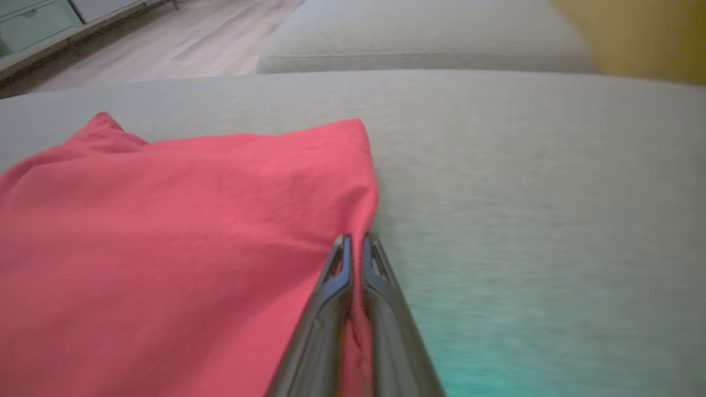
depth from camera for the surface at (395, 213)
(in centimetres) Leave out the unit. 13.9
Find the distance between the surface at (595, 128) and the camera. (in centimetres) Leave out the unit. 17.9
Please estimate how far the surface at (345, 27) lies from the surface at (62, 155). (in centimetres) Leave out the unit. 42.6
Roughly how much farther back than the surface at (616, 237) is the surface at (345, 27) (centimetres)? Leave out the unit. 31.2
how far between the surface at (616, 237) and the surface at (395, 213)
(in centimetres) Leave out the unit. 10.3
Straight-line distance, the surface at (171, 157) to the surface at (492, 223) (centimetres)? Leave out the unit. 16.9
